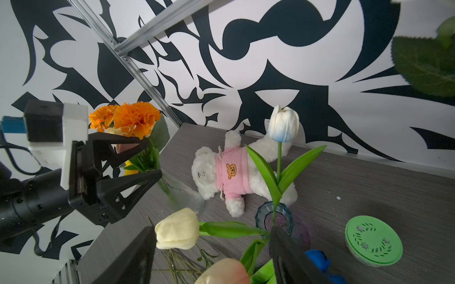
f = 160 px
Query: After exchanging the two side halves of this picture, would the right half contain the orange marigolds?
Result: Yes.
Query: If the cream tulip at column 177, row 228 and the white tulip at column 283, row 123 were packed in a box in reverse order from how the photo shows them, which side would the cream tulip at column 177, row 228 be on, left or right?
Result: Right.
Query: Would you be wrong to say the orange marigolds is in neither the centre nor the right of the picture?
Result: No.
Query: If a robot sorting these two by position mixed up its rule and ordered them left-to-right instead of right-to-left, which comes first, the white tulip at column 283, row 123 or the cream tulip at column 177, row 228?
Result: The cream tulip.
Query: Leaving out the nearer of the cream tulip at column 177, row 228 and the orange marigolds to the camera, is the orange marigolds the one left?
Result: Yes.
